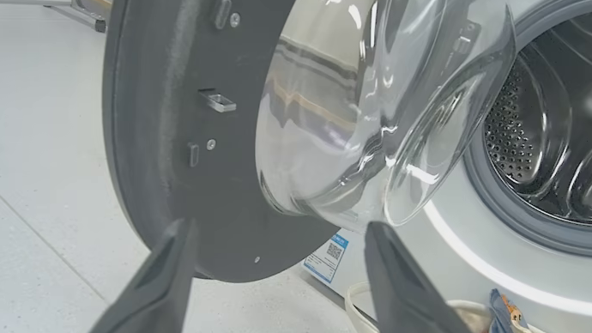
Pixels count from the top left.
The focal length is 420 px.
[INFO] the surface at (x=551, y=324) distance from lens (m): 0.580
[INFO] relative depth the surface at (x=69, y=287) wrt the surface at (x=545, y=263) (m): 0.099
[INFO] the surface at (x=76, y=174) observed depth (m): 0.948
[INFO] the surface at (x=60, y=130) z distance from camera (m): 1.081
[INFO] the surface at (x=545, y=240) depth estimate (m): 0.578
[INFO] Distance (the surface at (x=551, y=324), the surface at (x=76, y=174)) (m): 0.957
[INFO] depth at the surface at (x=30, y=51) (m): 1.463
